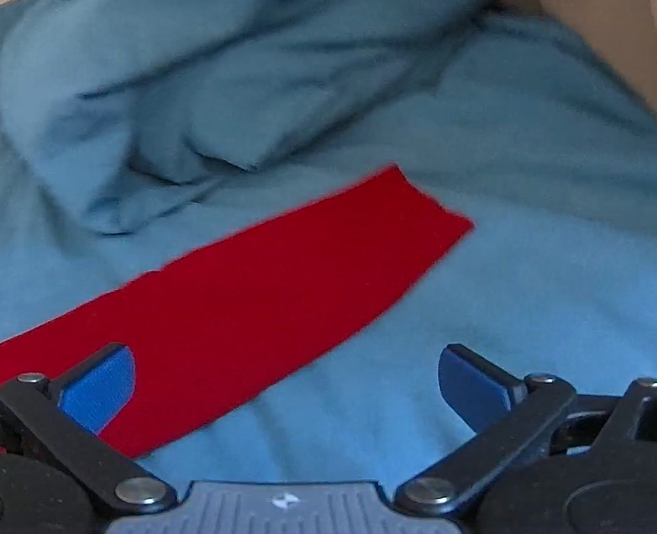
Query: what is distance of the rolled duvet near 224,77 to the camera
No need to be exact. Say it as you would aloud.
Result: thirty-four centimetres
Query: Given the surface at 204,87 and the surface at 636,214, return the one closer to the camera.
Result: the surface at 636,214
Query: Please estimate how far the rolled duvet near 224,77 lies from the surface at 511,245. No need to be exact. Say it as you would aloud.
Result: twenty-four centimetres
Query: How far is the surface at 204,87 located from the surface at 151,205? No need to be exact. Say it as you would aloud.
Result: ten centimetres
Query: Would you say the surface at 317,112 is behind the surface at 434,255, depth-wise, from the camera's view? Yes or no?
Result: yes
